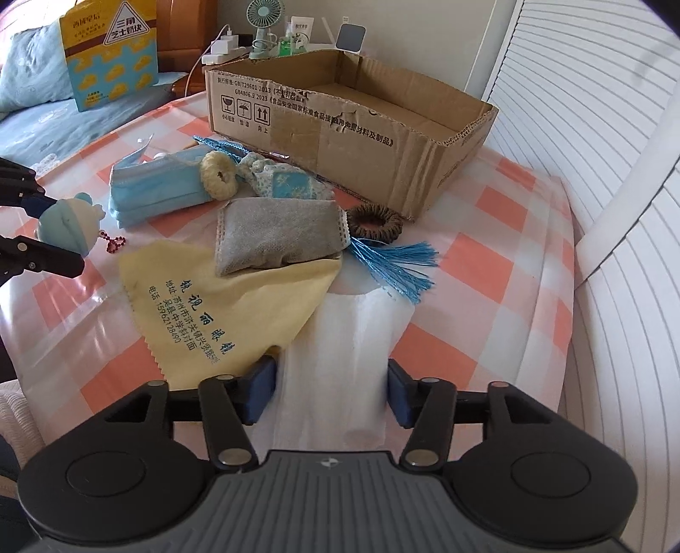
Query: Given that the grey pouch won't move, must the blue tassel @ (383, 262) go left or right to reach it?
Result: left
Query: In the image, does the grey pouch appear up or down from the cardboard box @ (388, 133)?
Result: down
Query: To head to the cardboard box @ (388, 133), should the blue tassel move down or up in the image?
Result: up
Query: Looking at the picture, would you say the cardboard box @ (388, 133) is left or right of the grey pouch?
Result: right
